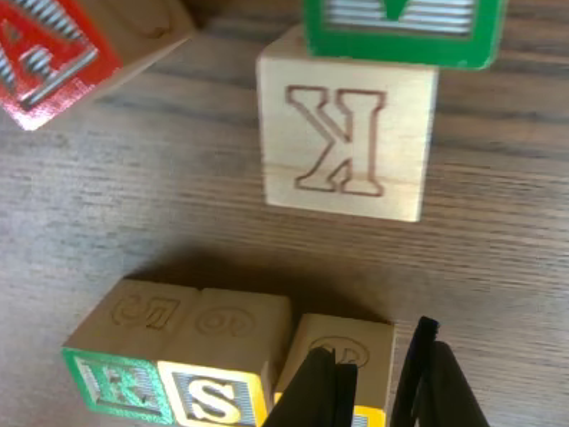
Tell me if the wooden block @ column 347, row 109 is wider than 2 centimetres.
yep
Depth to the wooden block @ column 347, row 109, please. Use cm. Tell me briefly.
Roughly 8.1 centimetres from the viewpoint.
